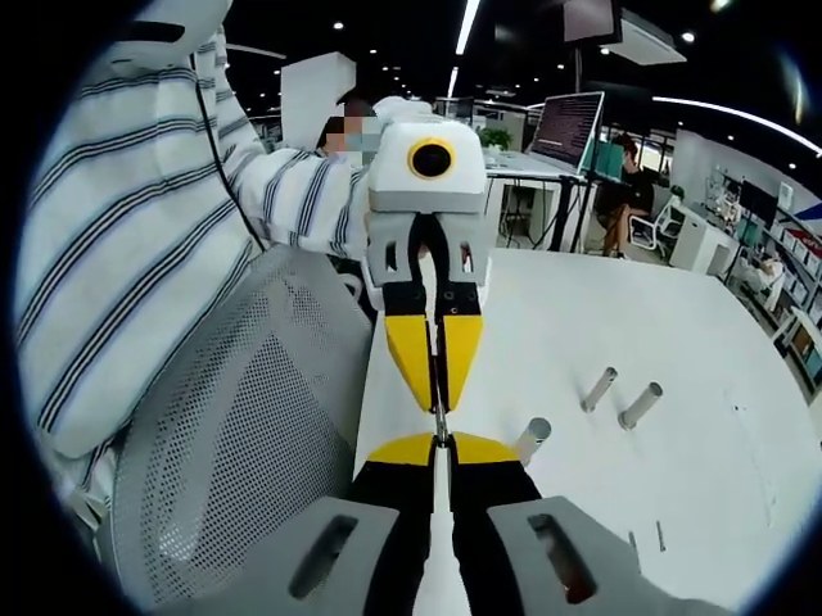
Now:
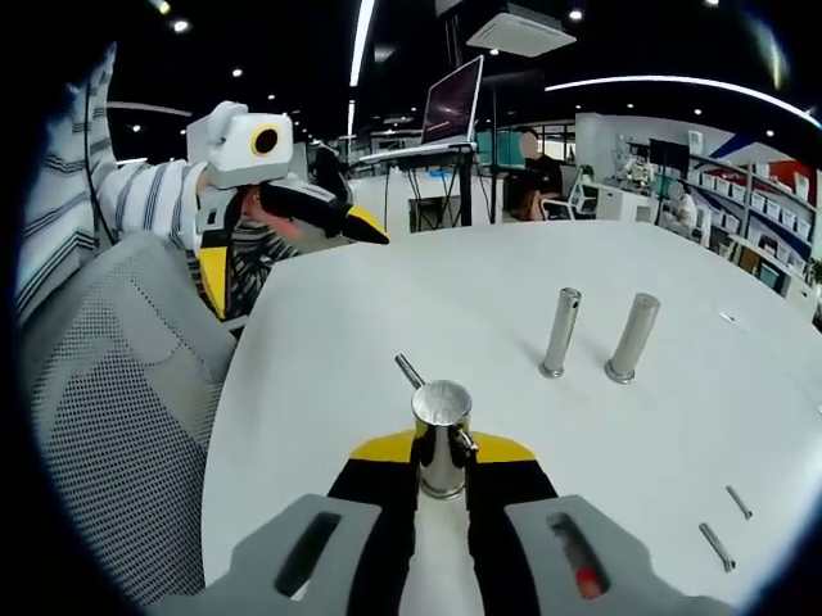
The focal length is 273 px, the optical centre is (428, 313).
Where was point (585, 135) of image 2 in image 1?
[683, 153]
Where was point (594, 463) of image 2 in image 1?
[588, 470]
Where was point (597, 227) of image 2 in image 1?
[669, 279]
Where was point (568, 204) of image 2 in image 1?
[653, 225]
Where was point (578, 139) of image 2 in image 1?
[676, 155]
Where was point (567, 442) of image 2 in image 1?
[579, 453]
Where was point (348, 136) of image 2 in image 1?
[447, 98]
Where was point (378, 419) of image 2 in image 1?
[483, 411]
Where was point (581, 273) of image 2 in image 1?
[635, 331]
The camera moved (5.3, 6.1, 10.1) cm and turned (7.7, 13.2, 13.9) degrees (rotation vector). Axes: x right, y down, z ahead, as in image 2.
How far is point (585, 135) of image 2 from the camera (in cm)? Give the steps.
Same point in image 1: (683, 153)
Lens distortion: too large to triangulate
Depth ≈ 410.5 cm
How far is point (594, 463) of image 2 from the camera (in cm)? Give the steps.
Same point in image 1: (588, 470)
Lens distortion: too large to triangulate
Depth ≈ 11.1 cm
